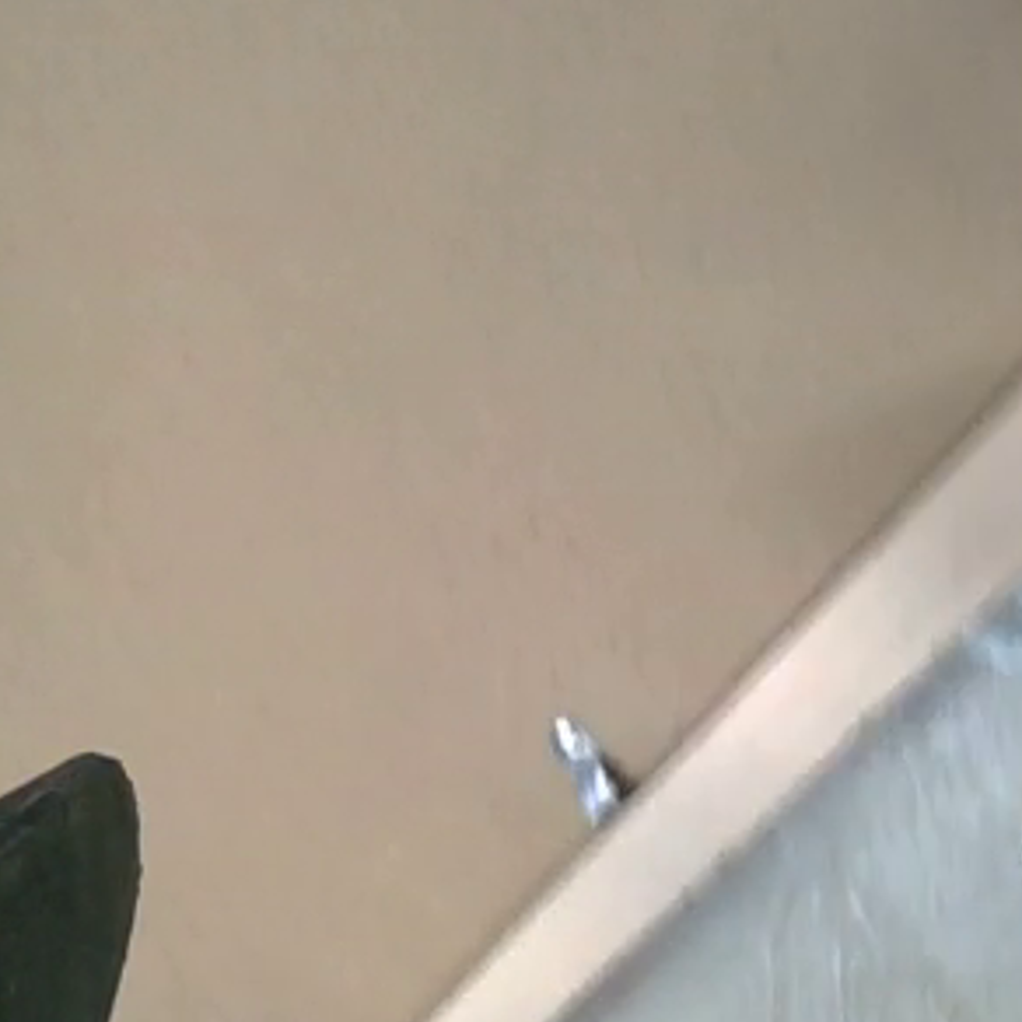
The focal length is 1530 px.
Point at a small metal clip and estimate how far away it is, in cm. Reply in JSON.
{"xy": [575, 747], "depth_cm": 24.2}
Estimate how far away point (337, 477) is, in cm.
24.9
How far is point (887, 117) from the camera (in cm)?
17.9
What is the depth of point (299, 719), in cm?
27.6
